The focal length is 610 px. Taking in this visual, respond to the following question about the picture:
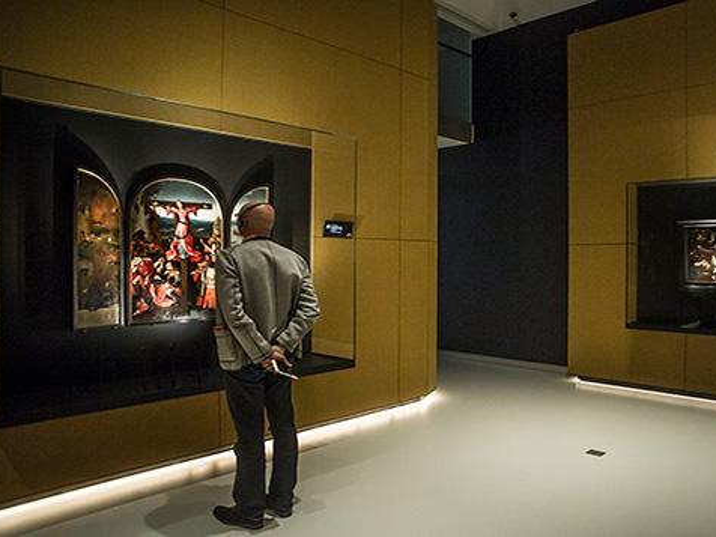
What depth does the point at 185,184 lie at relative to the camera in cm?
373

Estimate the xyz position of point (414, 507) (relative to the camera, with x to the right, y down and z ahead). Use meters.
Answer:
(0.31, 1.30, 3.28)

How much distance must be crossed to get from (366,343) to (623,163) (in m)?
3.39

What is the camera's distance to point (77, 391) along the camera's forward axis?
331cm

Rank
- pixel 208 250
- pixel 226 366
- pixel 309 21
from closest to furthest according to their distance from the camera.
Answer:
pixel 226 366, pixel 208 250, pixel 309 21

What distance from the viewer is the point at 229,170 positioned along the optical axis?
3887mm

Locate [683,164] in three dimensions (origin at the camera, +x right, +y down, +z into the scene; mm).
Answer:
(3179, -1013, 5756)

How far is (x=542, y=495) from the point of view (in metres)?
3.43

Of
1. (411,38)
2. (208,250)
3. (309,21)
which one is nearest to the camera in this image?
(208,250)

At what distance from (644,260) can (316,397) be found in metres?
3.71

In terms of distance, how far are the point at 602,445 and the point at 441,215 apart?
4638mm

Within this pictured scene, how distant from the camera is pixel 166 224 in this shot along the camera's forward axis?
143 inches

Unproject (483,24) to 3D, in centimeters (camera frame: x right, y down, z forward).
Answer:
(160, -310, 764)

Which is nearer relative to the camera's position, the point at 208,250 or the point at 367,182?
the point at 208,250

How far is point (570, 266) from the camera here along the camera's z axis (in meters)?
6.67

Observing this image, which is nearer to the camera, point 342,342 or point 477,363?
point 342,342

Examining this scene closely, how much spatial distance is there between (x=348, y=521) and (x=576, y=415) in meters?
2.83

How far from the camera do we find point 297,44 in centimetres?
460

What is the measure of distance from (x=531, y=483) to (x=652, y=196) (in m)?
3.77

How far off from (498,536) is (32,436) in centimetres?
251

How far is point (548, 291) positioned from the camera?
7277 mm

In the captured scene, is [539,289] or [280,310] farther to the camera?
[539,289]

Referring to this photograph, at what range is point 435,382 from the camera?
20.0ft
